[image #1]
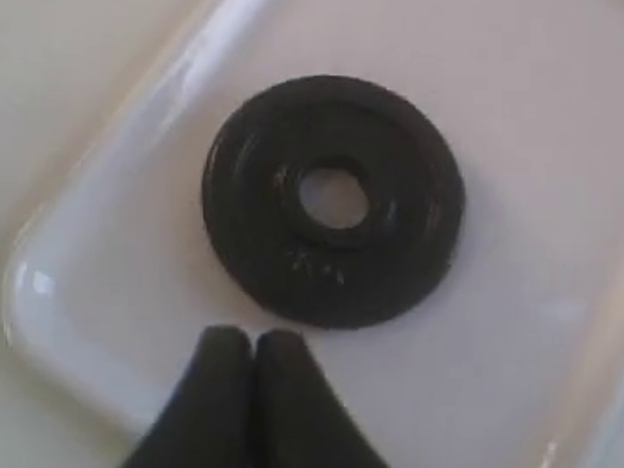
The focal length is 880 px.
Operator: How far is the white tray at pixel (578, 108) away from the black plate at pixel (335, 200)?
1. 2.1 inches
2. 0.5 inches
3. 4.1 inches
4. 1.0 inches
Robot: 3.
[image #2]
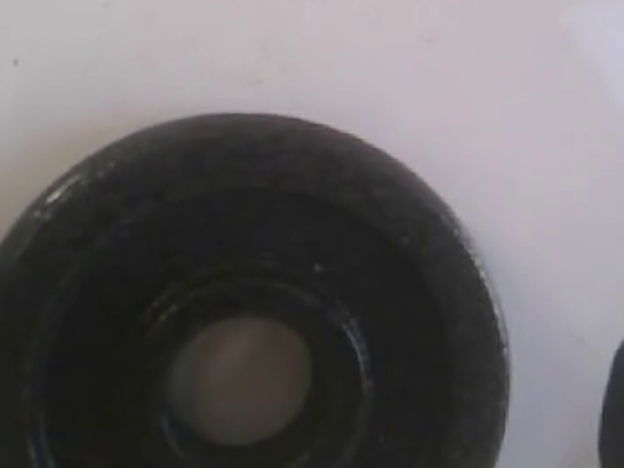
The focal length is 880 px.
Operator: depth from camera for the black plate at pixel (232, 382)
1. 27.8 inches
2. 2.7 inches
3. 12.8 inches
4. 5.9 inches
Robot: 4.
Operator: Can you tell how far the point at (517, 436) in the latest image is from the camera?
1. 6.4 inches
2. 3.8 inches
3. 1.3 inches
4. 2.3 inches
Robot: 1.
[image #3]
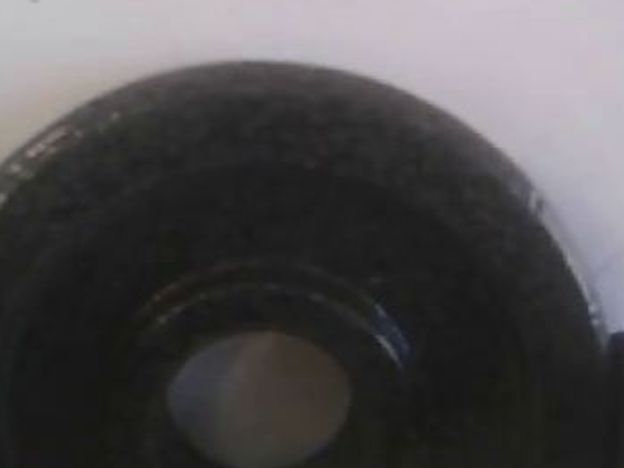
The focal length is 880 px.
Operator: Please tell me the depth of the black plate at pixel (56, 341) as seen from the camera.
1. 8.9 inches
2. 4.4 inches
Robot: 2.
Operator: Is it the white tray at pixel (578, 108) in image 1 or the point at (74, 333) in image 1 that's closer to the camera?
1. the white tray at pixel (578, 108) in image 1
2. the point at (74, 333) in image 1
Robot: 2.
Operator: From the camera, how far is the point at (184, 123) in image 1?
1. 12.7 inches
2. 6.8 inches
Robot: 1.
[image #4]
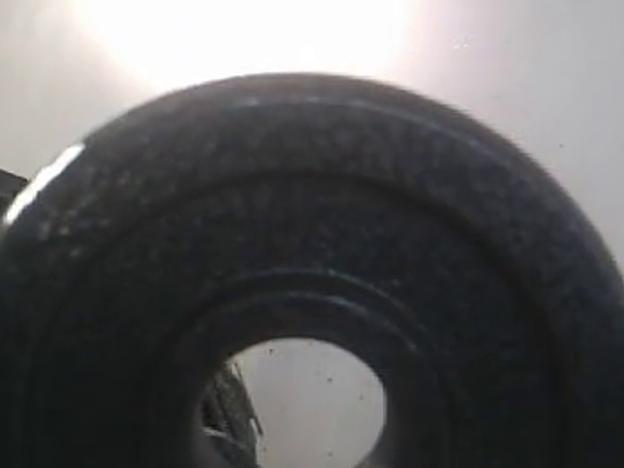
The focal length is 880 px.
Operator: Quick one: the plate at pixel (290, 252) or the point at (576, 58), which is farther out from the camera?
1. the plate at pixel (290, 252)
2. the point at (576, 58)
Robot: 2.
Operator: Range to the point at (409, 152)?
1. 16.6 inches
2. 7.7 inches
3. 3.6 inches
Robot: 3.
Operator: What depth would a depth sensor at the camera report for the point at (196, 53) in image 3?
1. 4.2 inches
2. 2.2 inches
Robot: 1.
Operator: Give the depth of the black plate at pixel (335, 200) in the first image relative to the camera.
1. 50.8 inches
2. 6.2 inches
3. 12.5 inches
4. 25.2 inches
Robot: 3.
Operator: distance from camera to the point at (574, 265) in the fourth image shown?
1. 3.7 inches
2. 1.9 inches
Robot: 1.
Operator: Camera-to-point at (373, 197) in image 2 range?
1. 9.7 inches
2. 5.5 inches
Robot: 2.
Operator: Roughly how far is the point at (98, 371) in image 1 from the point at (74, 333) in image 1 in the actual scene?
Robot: 0.6 inches
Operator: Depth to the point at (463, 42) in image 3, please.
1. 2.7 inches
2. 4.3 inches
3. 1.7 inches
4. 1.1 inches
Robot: 2.
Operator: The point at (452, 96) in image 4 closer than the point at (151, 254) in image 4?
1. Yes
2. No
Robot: 2.
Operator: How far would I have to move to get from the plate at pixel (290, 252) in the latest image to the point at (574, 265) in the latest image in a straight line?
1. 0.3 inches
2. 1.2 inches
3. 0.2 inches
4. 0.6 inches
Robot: 2.
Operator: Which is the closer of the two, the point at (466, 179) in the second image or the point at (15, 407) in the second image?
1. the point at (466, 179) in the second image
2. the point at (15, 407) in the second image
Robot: 2.
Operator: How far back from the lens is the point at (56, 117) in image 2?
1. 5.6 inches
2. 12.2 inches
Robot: 1.
